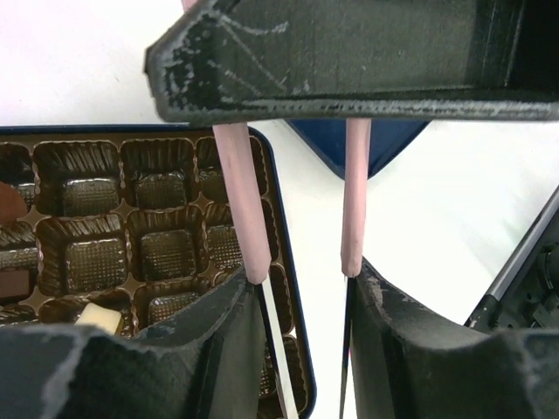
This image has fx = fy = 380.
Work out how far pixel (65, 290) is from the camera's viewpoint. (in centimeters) about 23.2 cm
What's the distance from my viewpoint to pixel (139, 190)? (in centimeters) about 26.9 cm
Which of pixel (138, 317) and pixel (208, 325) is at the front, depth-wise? pixel (208, 325)
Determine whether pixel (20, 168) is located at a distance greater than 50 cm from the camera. no
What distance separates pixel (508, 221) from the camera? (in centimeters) about 36.2 cm
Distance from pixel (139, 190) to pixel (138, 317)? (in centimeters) about 9.2 cm
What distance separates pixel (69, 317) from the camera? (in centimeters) about 21.1 cm
